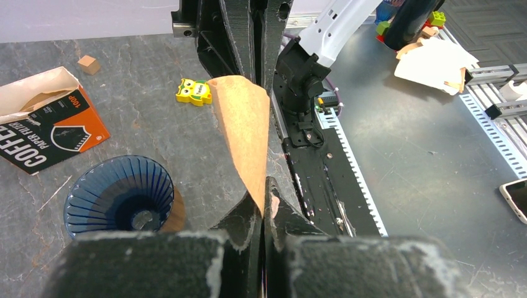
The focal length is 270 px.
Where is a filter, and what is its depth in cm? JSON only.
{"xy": [119, 198], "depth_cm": 29.1}
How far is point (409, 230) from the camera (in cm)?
46.9
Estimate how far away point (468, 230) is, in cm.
48.2
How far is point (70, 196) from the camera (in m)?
0.24
